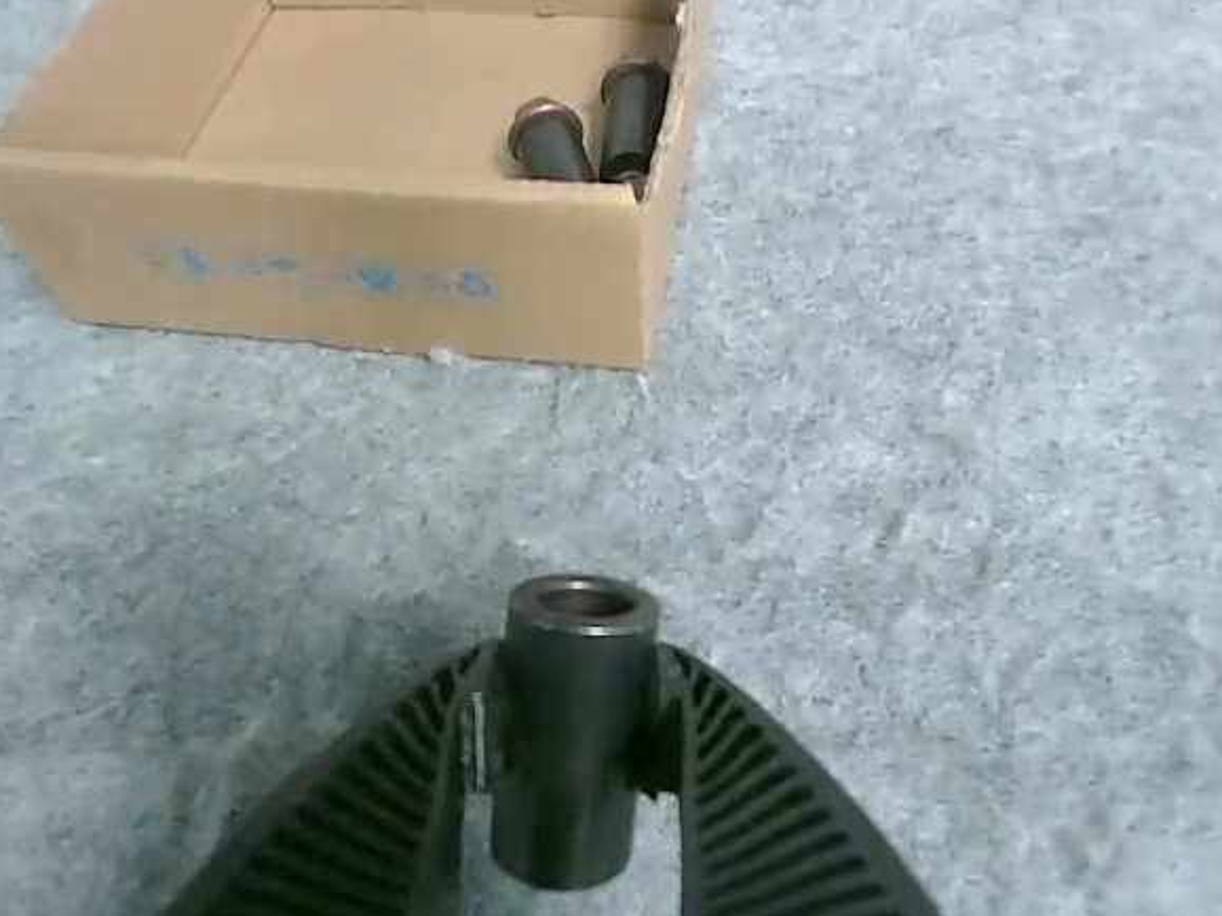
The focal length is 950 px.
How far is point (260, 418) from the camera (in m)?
0.226
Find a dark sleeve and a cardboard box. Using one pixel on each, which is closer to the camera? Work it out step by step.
Dark sleeve: pixel (573, 712), depth ≈ 11.8 cm
Cardboard box: pixel (328, 275), depth ≈ 21.5 cm
Depths: 11.8 < 21.5
Closer: dark sleeve
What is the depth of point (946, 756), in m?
0.171
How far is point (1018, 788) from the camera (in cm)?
16.8
